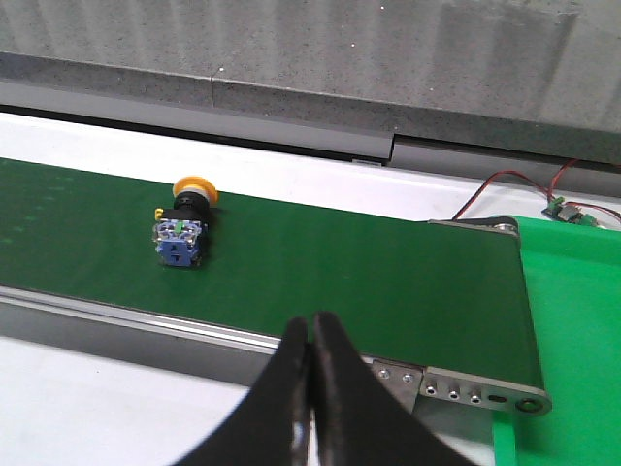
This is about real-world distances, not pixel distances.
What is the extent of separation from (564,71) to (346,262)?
0.408 m

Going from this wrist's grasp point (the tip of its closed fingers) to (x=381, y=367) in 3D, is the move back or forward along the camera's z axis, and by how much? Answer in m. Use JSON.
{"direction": "forward", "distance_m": 0.195}

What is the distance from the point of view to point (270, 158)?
579 mm

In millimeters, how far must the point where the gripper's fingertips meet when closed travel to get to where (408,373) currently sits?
214

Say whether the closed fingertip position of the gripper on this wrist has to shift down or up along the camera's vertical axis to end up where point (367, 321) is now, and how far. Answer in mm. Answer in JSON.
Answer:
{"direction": "down", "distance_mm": 37}

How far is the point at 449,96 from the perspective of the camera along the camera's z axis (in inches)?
20.61

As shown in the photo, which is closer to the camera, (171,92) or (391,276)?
(391,276)

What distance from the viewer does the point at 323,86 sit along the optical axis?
53.1cm

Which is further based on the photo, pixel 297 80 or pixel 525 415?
pixel 297 80

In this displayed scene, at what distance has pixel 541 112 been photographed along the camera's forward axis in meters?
0.503

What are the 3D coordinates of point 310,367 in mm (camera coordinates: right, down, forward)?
(-1, 27, 90)

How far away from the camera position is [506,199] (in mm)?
529

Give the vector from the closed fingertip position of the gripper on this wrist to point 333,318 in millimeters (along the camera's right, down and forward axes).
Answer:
(4, -10, -9)

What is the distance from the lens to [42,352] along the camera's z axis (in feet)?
1.231

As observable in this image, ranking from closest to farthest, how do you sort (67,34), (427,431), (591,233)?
(427,431) < (591,233) < (67,34)

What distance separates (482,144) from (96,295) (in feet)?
1.328

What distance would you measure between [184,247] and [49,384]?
14.5cm

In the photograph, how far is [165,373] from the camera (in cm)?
36.8

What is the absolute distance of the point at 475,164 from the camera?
21.52 inches

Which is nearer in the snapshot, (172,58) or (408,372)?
(408,372)

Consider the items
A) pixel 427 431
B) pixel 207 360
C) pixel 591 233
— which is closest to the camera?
pixel 427 431

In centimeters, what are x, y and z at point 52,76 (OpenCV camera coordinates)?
(-31.6, -17.8, 58.1)

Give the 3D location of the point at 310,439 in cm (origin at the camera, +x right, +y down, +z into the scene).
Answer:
(-0.1, 3.9, 8.7)

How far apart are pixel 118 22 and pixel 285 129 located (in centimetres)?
29.3

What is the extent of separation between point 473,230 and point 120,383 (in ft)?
1.004

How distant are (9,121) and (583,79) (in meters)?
0.720

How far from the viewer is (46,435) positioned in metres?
0.327
